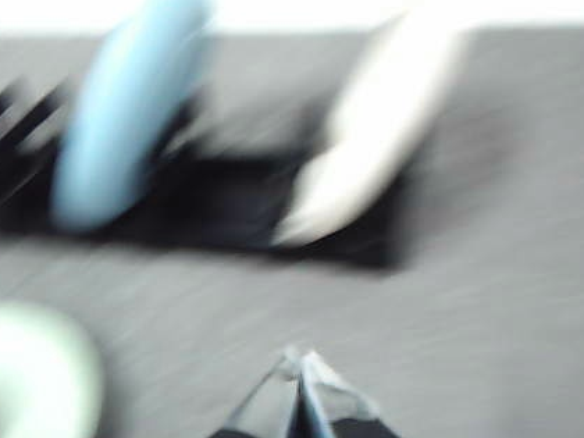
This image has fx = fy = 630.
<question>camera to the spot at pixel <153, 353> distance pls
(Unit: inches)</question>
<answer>Approx. 15.5 inches.</answer>
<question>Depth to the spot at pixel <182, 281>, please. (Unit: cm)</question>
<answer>Approx. 44.3 centimetres.</answer>
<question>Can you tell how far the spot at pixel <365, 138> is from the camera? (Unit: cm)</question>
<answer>Approx. 32.6 centimetres.</answer>
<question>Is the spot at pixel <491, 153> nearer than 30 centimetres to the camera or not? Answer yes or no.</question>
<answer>No.</answer>
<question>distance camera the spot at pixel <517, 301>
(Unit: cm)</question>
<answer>Approx. 39.0 centimetres.</answer>
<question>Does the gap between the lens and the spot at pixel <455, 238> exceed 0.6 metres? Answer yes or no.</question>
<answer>No.</answer>
